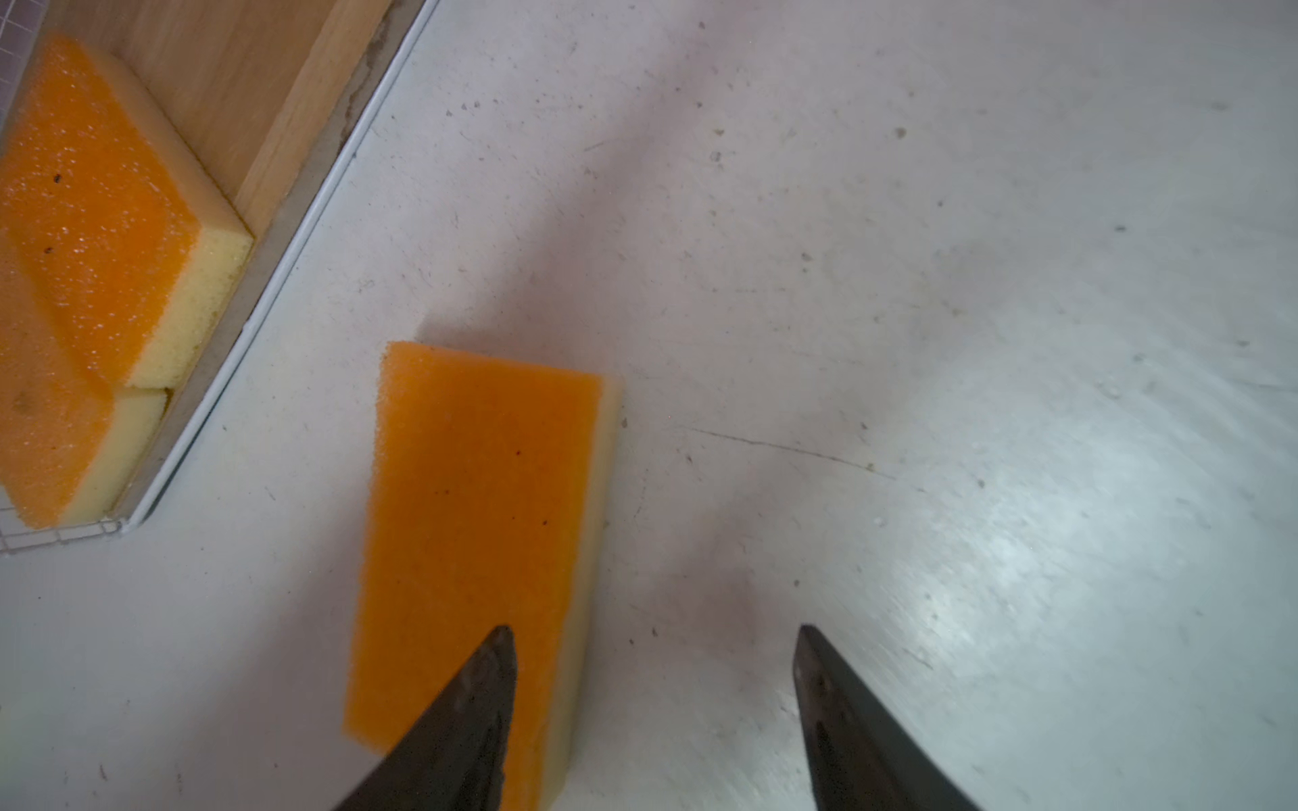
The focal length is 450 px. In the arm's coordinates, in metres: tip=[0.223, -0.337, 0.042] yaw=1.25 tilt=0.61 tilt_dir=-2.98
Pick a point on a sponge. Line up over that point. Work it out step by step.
Sponge: at (493, 443)
Where the gripper would land: (686, 601)
Error right in the picture ≈ -0.051 m
Error up in the picture ≈ 0.042 m
Picture right, in the arm's axes = (cos(yaw), sin(yaw)) = (cos(1.25), sin(1.25)) = (0.315, 0.949)
Picture up, in the arm's axes = (-sin(yaw), cos(yaw)) = (-0.949, 0.315)
Move = error right × picture right + error up × picture up = -0.051 × (0.315, 0.949) + 0.042 × (-0.949, 0.315) = (-0.056, -0.035) m
Target = tip + move = (0.223, -0.337) + (-0.056, -0.035) = (0.167, -0.372) m
Distance to move = √((-0.056)² + (-0.035)²) = 0.066 m
Lined up before the move (within 0.02 m)? 0.066 ≥ 0.02, so no
